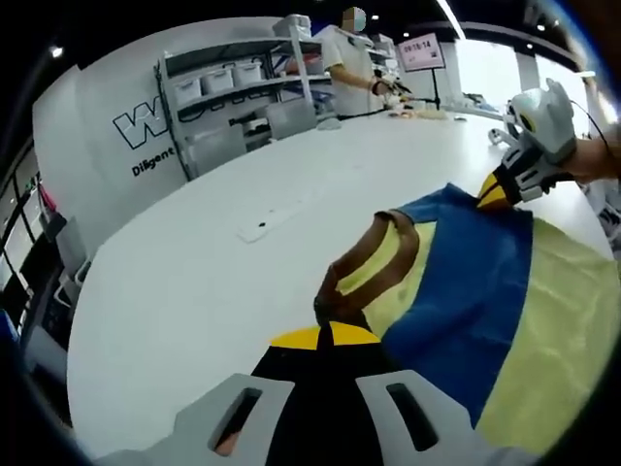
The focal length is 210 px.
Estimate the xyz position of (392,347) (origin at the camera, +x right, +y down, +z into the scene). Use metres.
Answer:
(0.047, 0.070, 0.106)

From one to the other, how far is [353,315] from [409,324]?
0.039m

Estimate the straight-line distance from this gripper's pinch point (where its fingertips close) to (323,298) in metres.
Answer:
0.012

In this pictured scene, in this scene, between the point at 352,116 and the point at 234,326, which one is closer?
the point at 234,326

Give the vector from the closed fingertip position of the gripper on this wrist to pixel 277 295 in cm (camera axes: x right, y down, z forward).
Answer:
(-3.2, 0.5, 5.0)

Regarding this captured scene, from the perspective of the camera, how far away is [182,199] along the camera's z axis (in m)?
0.502

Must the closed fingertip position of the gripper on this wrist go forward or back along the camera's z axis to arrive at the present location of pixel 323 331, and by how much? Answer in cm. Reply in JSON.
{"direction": "back", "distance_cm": 3.0}

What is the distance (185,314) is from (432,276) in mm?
235

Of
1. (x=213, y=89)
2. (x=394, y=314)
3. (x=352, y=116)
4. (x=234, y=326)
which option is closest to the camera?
(x=394, y=314)

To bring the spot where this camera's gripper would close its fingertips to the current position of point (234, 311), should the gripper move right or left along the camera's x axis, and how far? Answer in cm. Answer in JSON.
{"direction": "left", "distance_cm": 7.1}

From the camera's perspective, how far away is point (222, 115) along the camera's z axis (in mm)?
2002

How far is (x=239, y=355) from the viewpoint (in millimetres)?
130

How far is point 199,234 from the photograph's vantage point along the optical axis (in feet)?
0.984

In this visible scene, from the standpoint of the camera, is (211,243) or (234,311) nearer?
(234,311)

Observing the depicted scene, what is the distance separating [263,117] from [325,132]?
1673 millimetres

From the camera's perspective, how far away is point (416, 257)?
16.6 centimetres

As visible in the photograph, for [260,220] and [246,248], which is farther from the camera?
[260,220]

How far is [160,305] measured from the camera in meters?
0.183

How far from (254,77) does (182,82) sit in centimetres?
73.8

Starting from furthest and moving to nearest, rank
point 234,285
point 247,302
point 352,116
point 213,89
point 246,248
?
point 213,89, point 352,116, point 246,248, point 234,285, point 247,302

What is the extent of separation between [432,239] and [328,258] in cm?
10.6

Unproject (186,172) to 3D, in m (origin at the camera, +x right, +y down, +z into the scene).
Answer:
(-1.463, -0.683, 1.937)

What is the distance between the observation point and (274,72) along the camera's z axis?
2.206 m

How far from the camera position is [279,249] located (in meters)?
0.228

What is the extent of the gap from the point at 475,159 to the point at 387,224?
35.5 centimetres

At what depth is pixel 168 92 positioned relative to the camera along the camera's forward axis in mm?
1064

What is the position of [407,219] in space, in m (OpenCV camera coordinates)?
(0.097, -0.013, 0.203)
